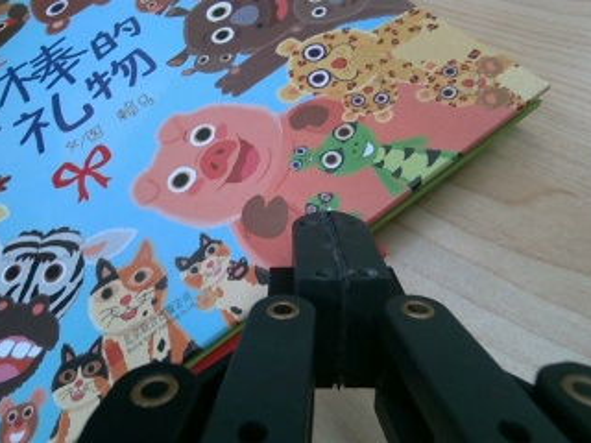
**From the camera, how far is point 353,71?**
approx. 13.7cm

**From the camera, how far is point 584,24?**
approx. 15.1cm

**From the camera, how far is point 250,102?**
approx. 13.9cm

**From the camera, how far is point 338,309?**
approx. 7.4cm

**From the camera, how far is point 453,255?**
approx. 12.1cm

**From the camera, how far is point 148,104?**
approx. 14.8cm

